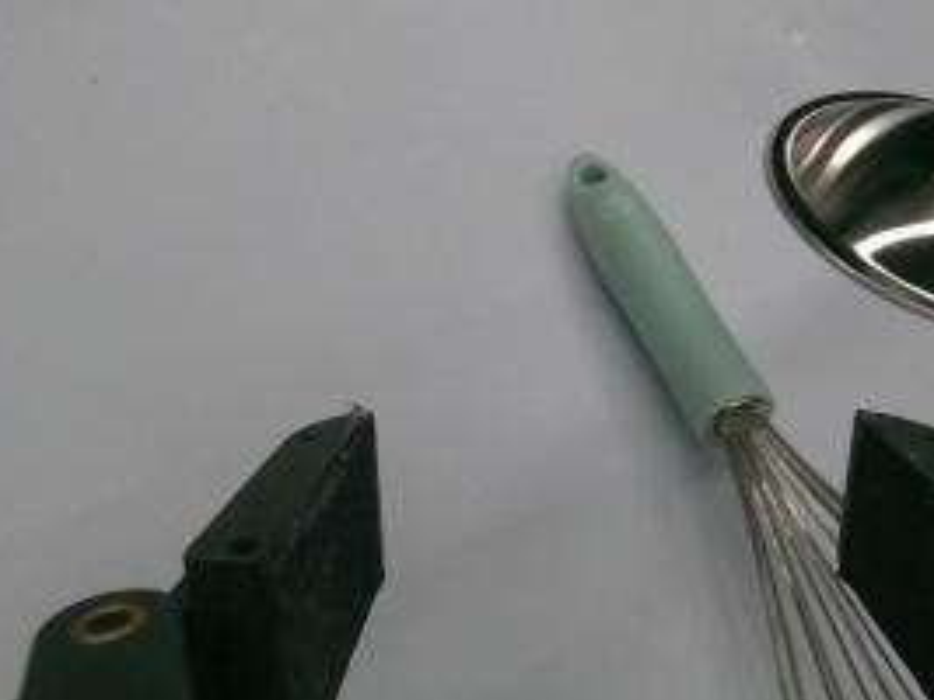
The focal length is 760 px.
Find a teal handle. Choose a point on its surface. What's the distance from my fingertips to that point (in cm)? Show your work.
Where the fingertips would meet: at (601, 463), depth ≈ 11.2 cm
Teal handle: at (708, 376), depth ≈ 19.5 cm
Ahead = object depth − fingertip depth = 19.5 − 11.2 = 8.3 cm
Right of the fingertips ≈ 3.6 cm
Down from the fingertips ≈ -1.8 cm
Straight-line distance = √(ahead² + right² + down²) = √(8.3² + 3.6² + (-1.8)²) = 9.2 cm
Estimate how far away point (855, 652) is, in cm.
17.9
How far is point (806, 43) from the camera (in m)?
0.37
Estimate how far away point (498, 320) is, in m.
0.23
